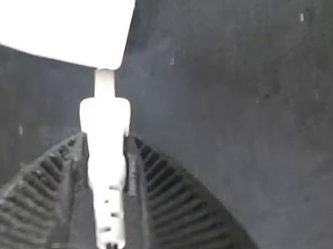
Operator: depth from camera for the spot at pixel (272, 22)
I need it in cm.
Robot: Approximately 15.5 cm.
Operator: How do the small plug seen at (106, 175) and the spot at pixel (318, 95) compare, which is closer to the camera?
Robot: The small plug seen at (106, 175).
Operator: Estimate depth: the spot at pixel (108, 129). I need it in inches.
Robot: Approximately 4.8 in.
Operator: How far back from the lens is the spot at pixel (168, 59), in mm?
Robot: Approximately 162 mm.
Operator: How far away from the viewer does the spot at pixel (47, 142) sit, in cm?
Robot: Approximately 18.3 cm.
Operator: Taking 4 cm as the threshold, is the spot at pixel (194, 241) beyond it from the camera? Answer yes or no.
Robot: Yes.
